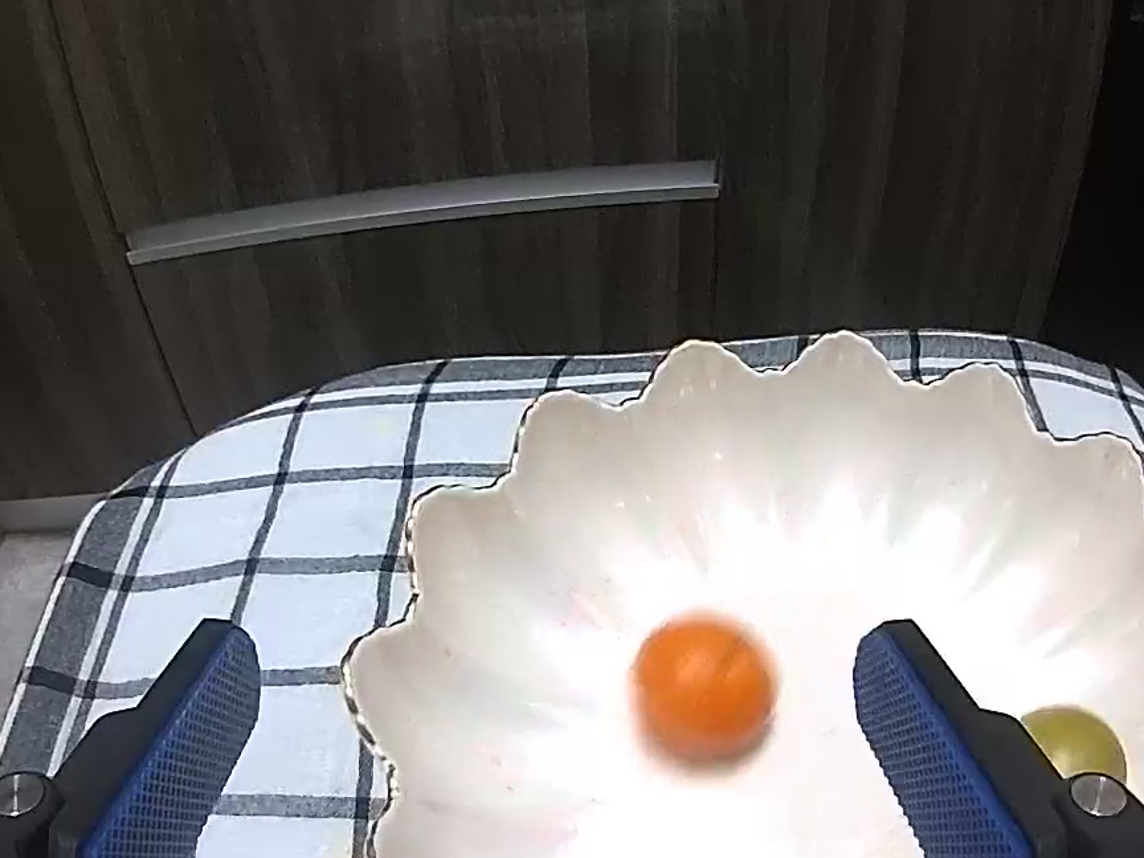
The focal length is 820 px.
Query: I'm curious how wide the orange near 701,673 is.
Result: 0.043 m
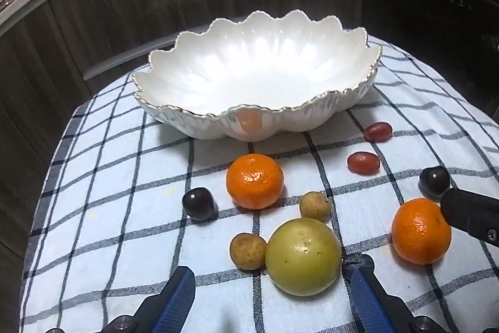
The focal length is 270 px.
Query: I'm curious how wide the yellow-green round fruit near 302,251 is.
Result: 0.044 m
